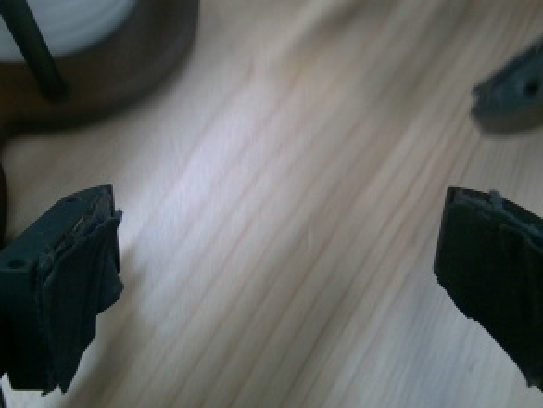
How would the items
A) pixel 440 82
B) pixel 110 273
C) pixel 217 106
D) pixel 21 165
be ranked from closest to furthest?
pixel 110 273 < pixel 21 165 < pixel 217 106 < pixel 440 82

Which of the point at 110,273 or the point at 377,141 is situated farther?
the point at 377,141

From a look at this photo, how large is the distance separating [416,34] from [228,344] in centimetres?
14.4

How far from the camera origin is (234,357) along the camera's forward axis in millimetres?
106

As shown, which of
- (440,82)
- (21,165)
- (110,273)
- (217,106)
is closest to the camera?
(110,273)

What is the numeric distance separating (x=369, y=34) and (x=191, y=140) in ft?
0.292

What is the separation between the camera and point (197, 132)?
131 millimetres

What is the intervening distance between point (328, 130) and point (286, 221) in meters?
0.039

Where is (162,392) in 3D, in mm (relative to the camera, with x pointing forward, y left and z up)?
(99, 27, -47)

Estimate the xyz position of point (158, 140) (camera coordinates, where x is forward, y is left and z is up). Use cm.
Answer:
(12.7, 3.7, 2.1)

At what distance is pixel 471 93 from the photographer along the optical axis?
163 millimetres

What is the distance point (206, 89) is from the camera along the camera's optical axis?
0.139 m

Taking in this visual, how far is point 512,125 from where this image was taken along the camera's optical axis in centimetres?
9.8

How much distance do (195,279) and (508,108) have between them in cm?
8.6

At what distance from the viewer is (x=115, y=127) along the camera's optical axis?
12.6 centimetres

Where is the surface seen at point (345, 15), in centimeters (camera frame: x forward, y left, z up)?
(16.8, -3.0, 7.8)

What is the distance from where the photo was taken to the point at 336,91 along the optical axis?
0.493ft

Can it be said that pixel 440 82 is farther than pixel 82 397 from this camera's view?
Yes

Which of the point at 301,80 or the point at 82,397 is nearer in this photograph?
the point at 82,397

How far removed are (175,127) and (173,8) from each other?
0.044m

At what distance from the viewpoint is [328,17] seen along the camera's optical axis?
6.53 inches

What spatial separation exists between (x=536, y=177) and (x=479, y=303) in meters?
0.091

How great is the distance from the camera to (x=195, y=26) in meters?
0.150
